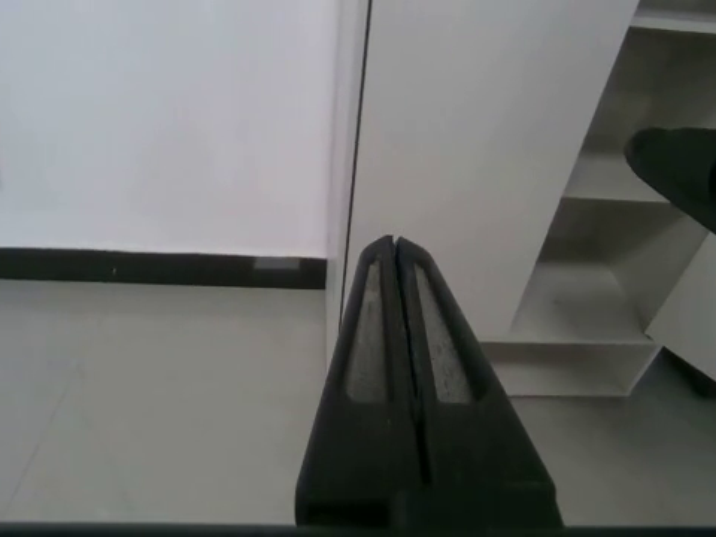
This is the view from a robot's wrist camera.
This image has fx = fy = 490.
distance from camera to the point at (679, 376) (cm)	81.9
the point at (576, 458) / the point at (679, 376) distance (cm)	27.3
direct distance the point at (24, 146)–the point at (680, 328) (cm)	96.3
range to the point at (680, 328) (cm)	65.8
depth reading for the point at (24, 146) (cm)	69.4
the point at (683, 461) ↔ the point at (108, 410) distance (cm)	83.9
